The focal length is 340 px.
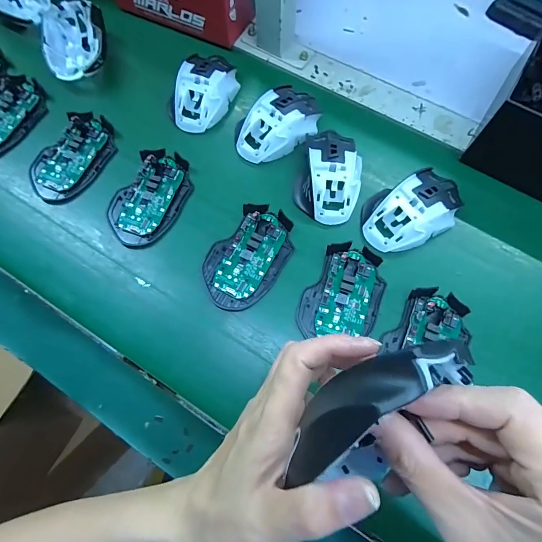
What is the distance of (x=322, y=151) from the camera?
0.372 metres

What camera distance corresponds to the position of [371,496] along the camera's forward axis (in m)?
0.134

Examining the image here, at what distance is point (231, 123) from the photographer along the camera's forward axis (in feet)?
1.415

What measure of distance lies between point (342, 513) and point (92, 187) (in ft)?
1.289

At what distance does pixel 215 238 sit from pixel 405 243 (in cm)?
19.8

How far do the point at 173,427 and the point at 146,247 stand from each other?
17.9 cm

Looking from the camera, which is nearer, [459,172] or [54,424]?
[459,172]

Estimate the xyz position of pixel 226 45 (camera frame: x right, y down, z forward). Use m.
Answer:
(-0.059, -0.302, 0.461)

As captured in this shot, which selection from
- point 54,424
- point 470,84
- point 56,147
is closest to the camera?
point 56,147

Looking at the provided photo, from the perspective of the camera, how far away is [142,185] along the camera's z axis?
0.380 metres

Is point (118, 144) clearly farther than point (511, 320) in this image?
Yes

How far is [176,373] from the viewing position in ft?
1.070

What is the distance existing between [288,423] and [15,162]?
0.427m

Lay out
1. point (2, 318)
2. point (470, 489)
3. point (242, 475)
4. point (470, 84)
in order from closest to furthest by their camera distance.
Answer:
point (470, 489) < point (242, 475) < point (2, 318) < point (470, 84)

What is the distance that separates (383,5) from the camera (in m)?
0.505

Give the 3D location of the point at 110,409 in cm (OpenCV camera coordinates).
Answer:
(-14.6, 12.6, 31.3)

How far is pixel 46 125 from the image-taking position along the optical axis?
42.2 cm

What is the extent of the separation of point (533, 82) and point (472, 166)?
125 mm

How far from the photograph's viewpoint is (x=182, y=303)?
0.346 m

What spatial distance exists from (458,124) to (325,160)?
0.192 metres

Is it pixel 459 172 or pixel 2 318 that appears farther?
pixel 459 172

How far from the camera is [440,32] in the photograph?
0.488 m

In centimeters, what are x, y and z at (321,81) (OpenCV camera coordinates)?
(6.6, -24.7, 44.9)
